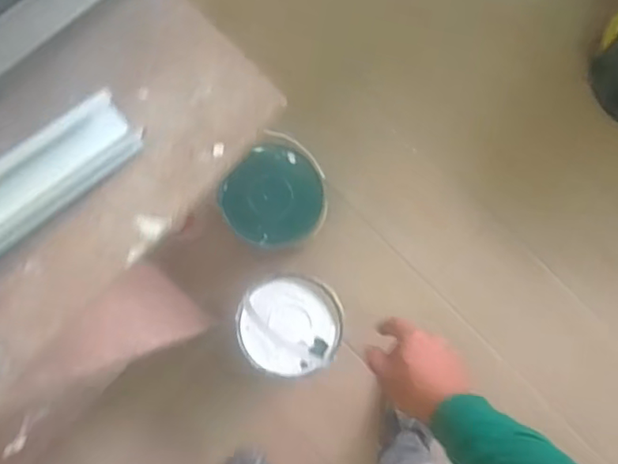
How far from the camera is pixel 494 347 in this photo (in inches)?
48.44

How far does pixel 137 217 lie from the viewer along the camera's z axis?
448mm

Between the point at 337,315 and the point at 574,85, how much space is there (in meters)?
0.676

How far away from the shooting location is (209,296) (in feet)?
3.966

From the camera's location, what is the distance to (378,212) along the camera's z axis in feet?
3.919

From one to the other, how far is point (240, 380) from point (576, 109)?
0.890 m

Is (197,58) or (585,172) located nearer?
(197,58)

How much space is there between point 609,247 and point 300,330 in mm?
671

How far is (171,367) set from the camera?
3.963 ft

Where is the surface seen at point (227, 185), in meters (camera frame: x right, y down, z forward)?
(-0.123, -0.072, 0.976)

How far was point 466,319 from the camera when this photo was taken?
4.040 feet

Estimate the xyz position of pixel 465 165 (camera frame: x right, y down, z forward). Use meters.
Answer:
(0.327, -0.137, 1.195)

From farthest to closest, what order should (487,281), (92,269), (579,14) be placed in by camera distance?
(487,281)
(579,14)
(92,269)

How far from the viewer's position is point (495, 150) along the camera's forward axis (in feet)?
3.895

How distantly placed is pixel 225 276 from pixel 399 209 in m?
0.375

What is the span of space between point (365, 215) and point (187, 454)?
0.625 m

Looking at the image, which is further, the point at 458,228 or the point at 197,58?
the point at 458,228

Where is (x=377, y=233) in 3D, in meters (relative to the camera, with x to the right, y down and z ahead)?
(0.145, 0.005, 1.199)

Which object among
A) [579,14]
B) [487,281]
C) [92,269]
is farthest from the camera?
[487,281]

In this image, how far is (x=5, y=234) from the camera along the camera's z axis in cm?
42.7

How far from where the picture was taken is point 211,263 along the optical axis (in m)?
1.202

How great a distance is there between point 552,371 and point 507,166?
1.501 feet
